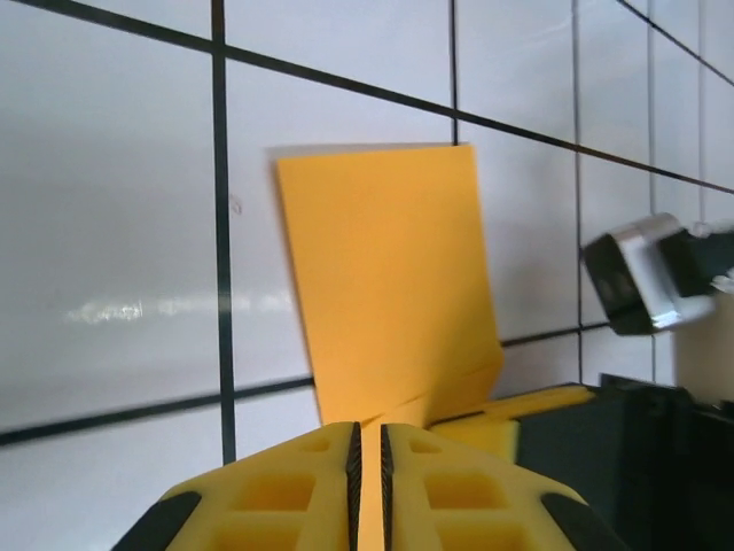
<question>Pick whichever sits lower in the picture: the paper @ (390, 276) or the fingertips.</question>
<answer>the fingertips</answer>
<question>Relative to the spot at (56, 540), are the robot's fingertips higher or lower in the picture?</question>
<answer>higher</answer>
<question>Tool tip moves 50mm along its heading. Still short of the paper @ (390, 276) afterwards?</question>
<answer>yes</answer>
